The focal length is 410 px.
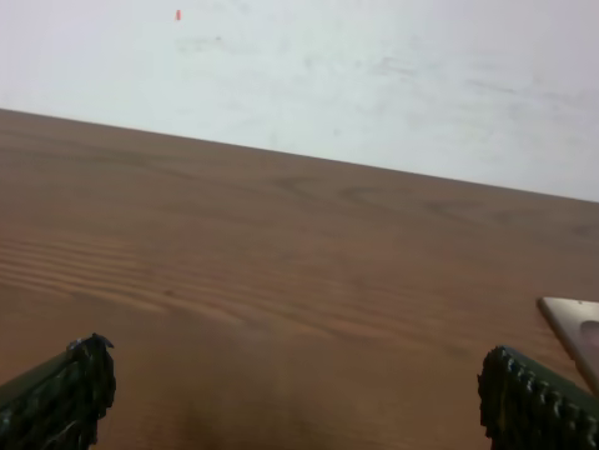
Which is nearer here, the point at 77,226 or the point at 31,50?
the point at 77,226

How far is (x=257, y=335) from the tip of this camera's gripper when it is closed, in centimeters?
22.1

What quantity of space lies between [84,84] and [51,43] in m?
0.060

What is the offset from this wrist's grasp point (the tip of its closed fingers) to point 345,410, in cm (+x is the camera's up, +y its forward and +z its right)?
(-8.8, 17.1, 3.1)

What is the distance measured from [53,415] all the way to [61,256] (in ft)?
1.031

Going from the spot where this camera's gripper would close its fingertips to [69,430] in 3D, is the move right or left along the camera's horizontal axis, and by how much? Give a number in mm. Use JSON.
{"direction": "left", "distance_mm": 47}

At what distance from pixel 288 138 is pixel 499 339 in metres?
0.378

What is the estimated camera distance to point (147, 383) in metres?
0.262

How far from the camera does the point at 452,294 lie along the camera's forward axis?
382mm

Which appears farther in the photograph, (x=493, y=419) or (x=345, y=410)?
(x=345, y=410)

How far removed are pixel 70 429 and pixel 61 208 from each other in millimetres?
383

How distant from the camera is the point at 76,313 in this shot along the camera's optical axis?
301 mm

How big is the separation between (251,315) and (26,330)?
0.521 feet

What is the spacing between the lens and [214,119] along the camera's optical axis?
1.889 ft

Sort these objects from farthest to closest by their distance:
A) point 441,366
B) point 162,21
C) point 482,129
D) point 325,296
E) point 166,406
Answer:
point 482,129 > point 162,21 > point 325,296 > point 441,366 > point 166,406

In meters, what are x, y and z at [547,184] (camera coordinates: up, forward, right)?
(0.061, 0.607, 0.373)

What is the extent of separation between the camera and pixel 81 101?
57.2 centimetres

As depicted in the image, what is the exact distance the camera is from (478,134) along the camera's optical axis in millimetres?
569

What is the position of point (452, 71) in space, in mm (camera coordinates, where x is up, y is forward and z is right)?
(199, 526, 199)

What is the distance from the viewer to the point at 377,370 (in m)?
0.297

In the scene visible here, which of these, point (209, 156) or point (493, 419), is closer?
point (493, 419)

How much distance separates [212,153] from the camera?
56.2 centimetres

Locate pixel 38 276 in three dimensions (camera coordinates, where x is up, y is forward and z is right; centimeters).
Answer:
(-4.2, 32.6, -21.2)

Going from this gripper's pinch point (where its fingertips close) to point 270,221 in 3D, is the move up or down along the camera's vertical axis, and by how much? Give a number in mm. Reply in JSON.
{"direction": "up", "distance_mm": 37}

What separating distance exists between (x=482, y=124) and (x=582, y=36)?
148 mm

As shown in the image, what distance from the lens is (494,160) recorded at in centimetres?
59.1

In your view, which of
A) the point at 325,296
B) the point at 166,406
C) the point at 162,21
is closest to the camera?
the point at 166,406
